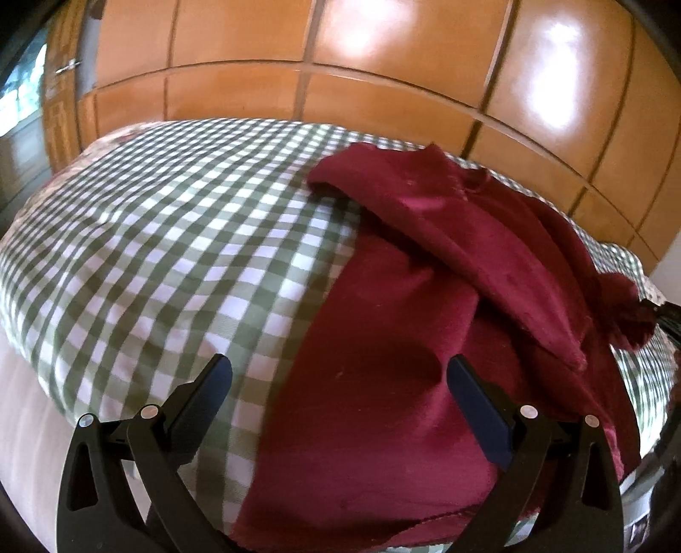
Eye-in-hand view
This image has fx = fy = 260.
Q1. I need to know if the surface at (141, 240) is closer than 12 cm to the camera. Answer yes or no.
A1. no

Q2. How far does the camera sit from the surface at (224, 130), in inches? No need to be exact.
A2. 14

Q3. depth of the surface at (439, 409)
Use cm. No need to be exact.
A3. 11

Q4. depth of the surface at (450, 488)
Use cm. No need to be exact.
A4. 8

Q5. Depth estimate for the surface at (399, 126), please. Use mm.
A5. 468

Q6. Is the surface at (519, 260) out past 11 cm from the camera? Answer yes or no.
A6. yes

